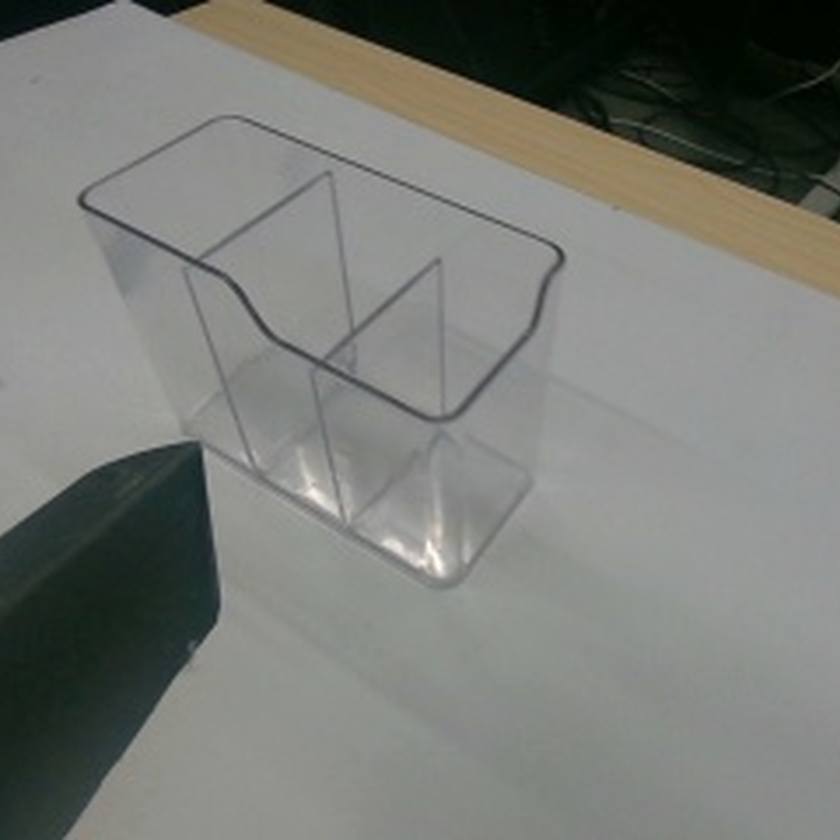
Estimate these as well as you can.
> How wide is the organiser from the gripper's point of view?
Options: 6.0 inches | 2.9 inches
6.0 inches
